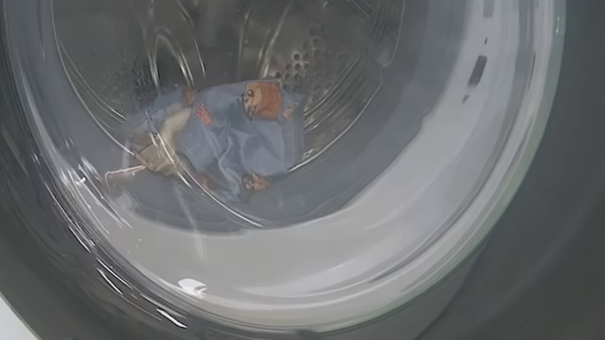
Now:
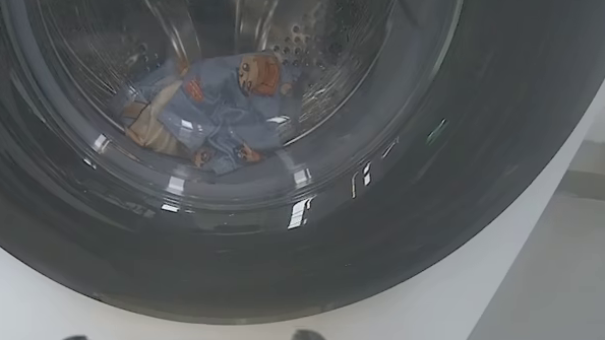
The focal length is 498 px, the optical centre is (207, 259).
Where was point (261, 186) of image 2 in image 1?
[268, 210]
